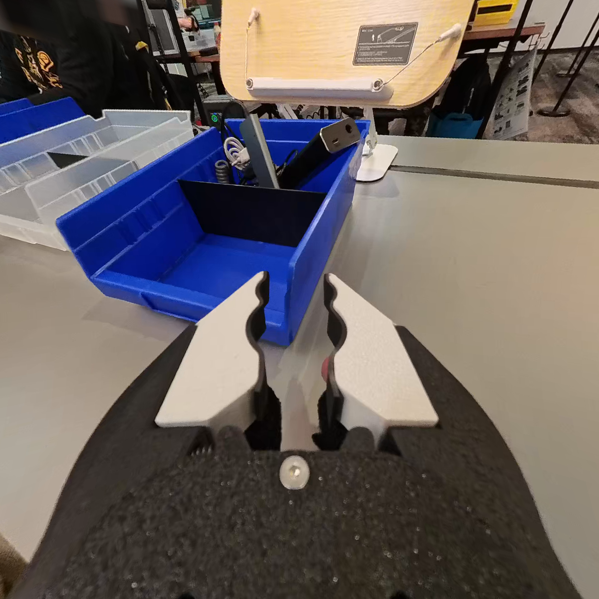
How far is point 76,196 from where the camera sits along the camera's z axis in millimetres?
310

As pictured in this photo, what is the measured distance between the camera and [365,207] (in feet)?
1.227

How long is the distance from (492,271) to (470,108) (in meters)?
2.106

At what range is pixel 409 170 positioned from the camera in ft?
1.449

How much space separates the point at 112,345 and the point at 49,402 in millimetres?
60

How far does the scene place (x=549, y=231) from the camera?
0.998 feet

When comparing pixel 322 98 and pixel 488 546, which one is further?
pixel 322 98

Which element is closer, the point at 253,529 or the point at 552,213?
the point at 253,529

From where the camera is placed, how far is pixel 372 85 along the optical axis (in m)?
0.311

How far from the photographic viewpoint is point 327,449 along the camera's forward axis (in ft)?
0.571

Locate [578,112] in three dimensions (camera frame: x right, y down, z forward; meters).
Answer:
(2.668, -1.791, 2.403)

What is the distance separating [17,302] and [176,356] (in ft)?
1.206

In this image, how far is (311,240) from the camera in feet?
0.582

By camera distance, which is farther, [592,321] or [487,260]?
[487,260]

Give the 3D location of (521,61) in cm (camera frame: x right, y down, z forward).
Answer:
(138.3, -148.1, 156.4)

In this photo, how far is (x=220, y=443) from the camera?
0.189 ft

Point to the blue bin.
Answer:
(321, 259)

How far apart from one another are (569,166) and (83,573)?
2.114 ft
